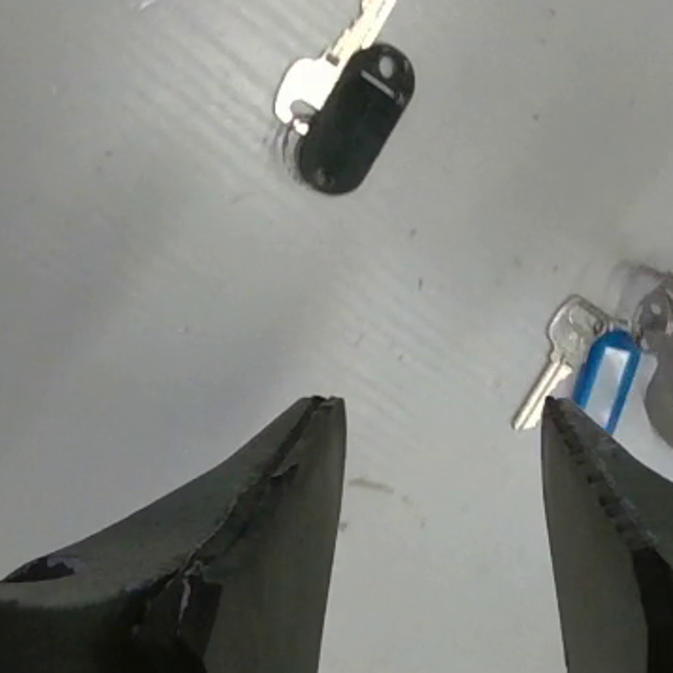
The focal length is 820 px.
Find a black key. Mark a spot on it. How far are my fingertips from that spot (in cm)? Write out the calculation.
Where the fingertips would meet: at (439, 418), depth ≈ 14.9 cm
Black key: at (345, 121), depth ≈ 24.8 cm
Forward = object depth - fingertip depth = 24.8 - 14.9 = 9.9 cm
Right of the fingertips ≈ -2.9 cm
Down from the fingertips ≈ -7.7 cm
Straight-line distance = √(forward² + right² + down²) = √(9.9² + (-2.9)² + (-7.7)²) = 12.9 cm
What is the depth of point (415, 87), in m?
0.258
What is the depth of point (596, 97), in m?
0.283
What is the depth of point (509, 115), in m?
0.272
